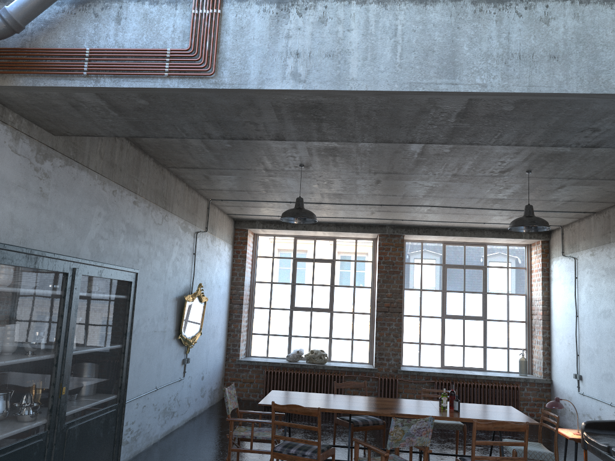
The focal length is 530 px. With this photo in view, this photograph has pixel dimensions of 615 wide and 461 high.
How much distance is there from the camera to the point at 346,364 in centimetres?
1184

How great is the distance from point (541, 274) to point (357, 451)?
7.36 metres

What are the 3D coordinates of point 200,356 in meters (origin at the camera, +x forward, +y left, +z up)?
(9.71, 1.94, -2.30)

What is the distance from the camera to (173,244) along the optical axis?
8020 mm

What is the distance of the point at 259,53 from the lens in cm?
358

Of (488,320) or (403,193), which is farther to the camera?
(488,320)

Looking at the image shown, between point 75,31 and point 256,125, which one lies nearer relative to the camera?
point 75,31

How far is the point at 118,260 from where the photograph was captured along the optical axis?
619 cm

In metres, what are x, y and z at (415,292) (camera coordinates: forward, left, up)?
(12.21, -2.47, -1.41)

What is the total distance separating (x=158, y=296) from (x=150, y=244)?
2.68ft

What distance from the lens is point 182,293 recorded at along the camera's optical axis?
28.0 feet

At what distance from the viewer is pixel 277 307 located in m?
12.4

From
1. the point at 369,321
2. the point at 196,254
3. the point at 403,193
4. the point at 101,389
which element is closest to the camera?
the point at 101,389

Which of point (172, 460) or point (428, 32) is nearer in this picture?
point (428, 32)

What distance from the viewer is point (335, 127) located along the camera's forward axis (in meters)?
4.21

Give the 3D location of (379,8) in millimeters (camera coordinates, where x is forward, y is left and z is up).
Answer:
(3557, -479, 1482)

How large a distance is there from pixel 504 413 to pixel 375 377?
5019 mm

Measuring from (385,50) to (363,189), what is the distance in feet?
16.1

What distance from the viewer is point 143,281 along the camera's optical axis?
274 inches

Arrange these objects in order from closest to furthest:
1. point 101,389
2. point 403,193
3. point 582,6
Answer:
1. point 582,6
2. point 101,389
3. point 403,193

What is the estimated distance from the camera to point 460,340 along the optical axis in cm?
1196

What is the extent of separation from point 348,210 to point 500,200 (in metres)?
2.80

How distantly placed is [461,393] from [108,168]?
27.3ft
